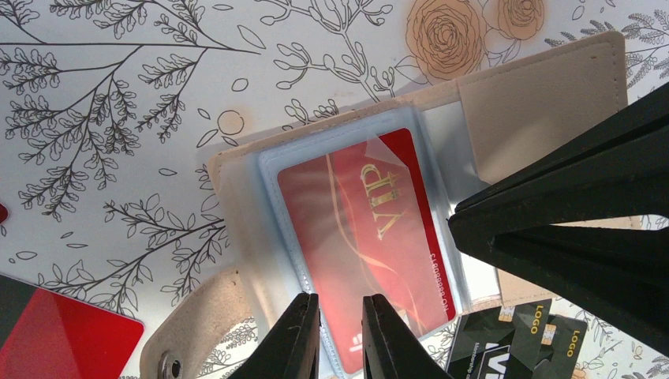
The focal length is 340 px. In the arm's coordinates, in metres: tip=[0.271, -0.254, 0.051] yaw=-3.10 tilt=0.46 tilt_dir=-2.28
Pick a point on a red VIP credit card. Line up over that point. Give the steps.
Red VIP credit card: pixel (367, 229)
Where the gripper would land: (315, 274)
Error right in the image ≈ 0.021 m
Error up in the image ≈ 0.015 m
Image right, in the arm's axes = (cos(yaw), sin(yaw)) = (cos(-3.10), sin(-3.10)) = (-0.999, -0.042)
Image up, in the arm's axes = (-sin(yaw), cos(yaw)) = (0.042, -0.999)
Move = error right × image right + error up × image up = 0.021 × (-0.999, -0.042) + 0.015 × (0.042, -0.999) = (-0.020, -0.016) m
Target = tip + move = (0.271, -0.254) + (-0.020, -0.016) = (0.251, -0.270) m
Distance to move = √((-0.020)² + (-0.016)²) = 0.026 m
Lined up before moving (within 0.02 m)? 0.026 ≥ 0.02, so no
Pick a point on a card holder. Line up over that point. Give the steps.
Card holder: pixel (537, 103)
Where the gripper would land: (315, 274)
Error right in the image ≈ 0.081 m
Error up in the image ≈ 0.061 m
Image right, in the arm's axes = (cos(yaw), sin(yaw)) = (cos(-3.10), sin(-3.10)) = (-0.999, -0.042)
Image up, in the arm's axes = (-sin(yaw), cos(yaw)) = (0.042, -0.999)
Move = error right × image right + error up × image up = 0.081 × (-0.999, -0.042) + 0.061 × (0.042, -0.999) = (-0.078, -0.064) m
Target = tip + move = (0.271, -0.254) + (-0.078, -0.064) = (0.193, -0.318) m
Distance to move = √((-0.078)² + (-0.064)²) = 0.101 m
Lined up before moving (within 0.02 m)? 0.101 ≥ 0.02, so no
